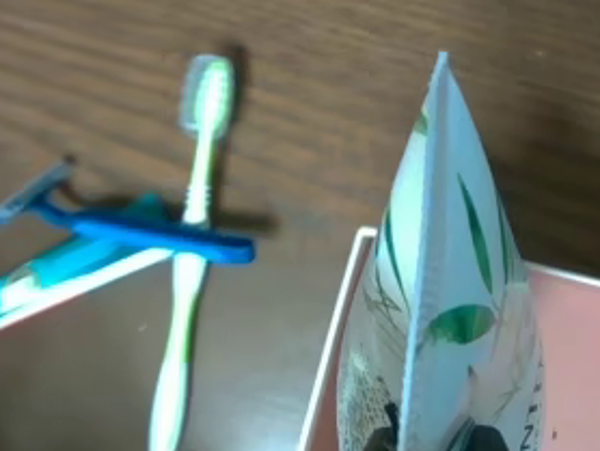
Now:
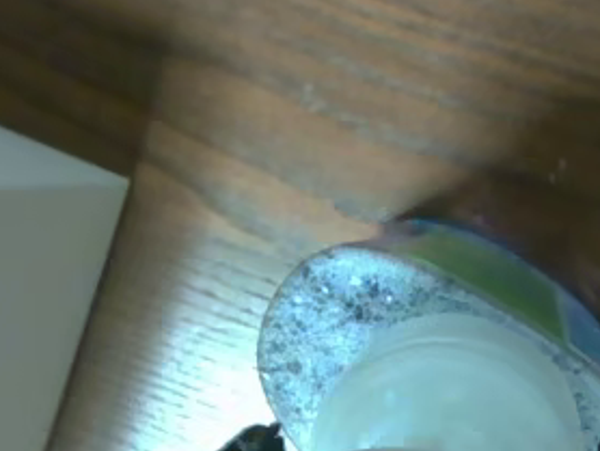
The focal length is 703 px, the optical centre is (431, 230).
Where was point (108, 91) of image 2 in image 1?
out of view
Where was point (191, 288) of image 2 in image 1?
out of view
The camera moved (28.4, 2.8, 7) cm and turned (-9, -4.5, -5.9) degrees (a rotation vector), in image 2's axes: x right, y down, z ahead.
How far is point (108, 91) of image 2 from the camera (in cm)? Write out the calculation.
Same point in image 1: out of view, so can't triangulate
Estimated depth ~ 23.5 cm
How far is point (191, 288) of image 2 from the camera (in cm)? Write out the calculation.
Same point in image 1: out of view, so can't triangulate
Estimated depth ~ 23.7 cm
